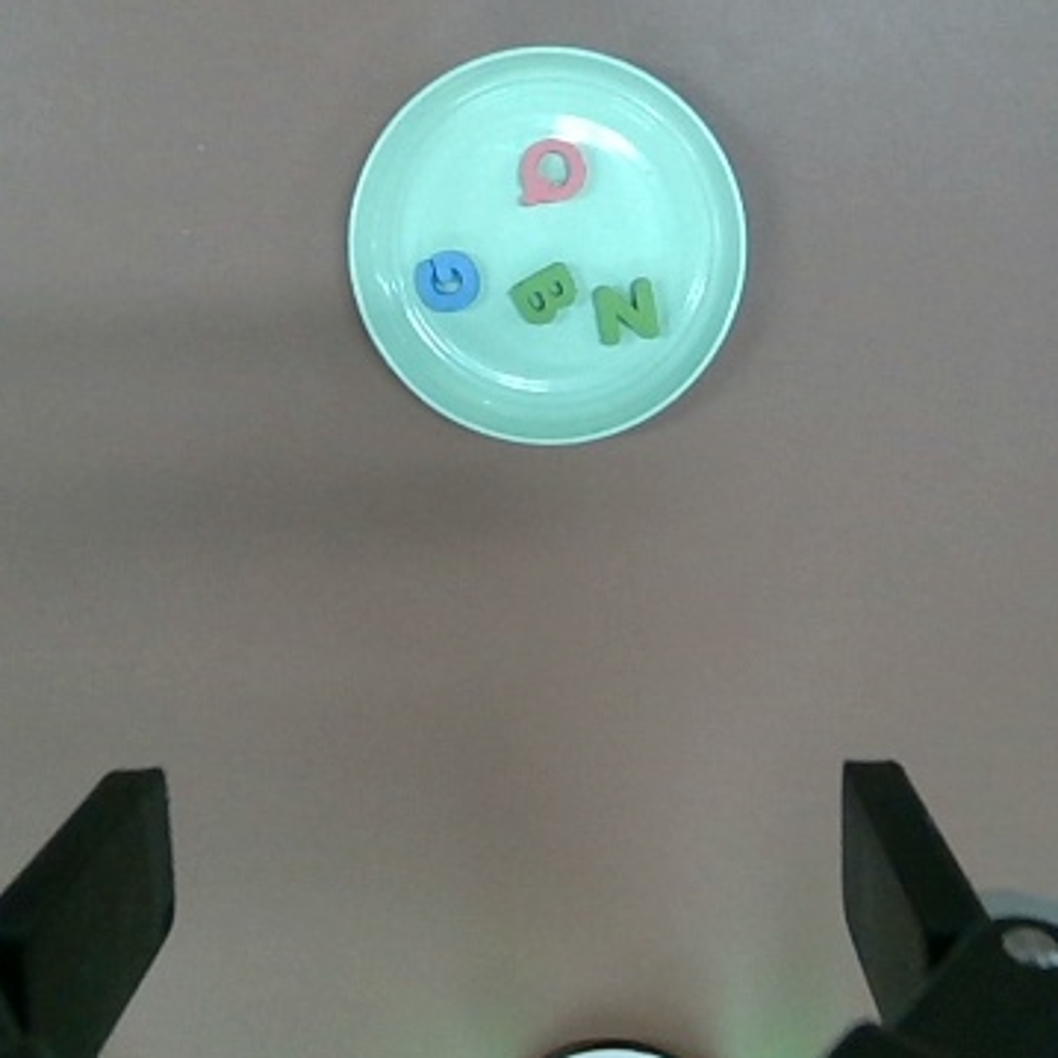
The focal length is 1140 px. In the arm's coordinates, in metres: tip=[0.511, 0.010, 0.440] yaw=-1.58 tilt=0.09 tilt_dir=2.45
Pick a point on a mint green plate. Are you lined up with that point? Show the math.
Mint green plate: pixel (546, 249)
Spot straight below the gripper: (600, 327)
Offset right in the picture ≈ -0.027 m
Offset up in the picture ≈ 0.041 m
Picture right, in the arm's axes = (cos(yaw), sin(yaw)) = (cos(-1.58), sin(-1.58)) = (-0.009, -1.000)
Picture up, in the arm's axes = (-sin(yaw), cos(yaw)) = (1.000, -0.009)
Move = offset right · picture right + offset up · picture up = -0.027 · (-0.009, -1.000) + 0.041 · (1.000, -0.009) = (0.041, 0.027) m
New position = tip + move = (0.511, 0.010) + (0.041, 0.027) = (0.552, 0.037) m
Distance to move = √(0.041² + 0.027²) = 0.049 m
Lined up (within 0.02 m)? 0.049 ≥ 0.02, so no
